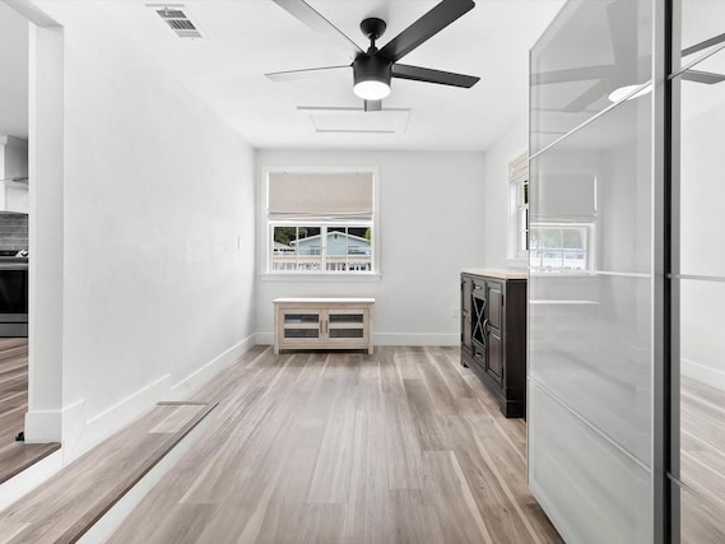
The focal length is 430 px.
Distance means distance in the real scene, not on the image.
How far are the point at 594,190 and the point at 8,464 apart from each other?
259 cm

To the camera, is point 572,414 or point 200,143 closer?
point 572,414

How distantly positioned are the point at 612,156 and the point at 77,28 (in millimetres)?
2602

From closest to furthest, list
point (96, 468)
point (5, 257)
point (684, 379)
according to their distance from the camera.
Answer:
point (684, 379)
point (96, 468)
point (5, 257)

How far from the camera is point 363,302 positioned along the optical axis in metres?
5.12

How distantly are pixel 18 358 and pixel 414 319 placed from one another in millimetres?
4102

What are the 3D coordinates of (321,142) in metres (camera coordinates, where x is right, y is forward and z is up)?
(-0.49, 5.25, 1.56)

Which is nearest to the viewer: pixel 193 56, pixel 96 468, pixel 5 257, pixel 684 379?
pixel 684 379

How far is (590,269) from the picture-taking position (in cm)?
157

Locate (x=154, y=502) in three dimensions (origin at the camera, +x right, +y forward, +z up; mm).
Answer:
(-955, 2030, -1062)

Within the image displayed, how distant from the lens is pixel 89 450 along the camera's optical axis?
2.31 metres

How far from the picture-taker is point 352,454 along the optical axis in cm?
252

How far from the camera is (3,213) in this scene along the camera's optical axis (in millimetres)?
5572

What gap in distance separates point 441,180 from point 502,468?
13.3ft

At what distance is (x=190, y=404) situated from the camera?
3132 millimetres

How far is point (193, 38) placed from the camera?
283 centimetres

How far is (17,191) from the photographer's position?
526 centimetres

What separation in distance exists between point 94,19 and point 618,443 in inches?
125

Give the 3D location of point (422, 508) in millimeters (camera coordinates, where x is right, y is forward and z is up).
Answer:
(272, 1956, -1070)

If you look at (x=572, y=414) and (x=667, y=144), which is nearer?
(x=667, y=144)

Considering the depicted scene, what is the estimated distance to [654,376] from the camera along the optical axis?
120 cm

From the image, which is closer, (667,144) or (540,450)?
(667,144)

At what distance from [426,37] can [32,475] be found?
2.75m
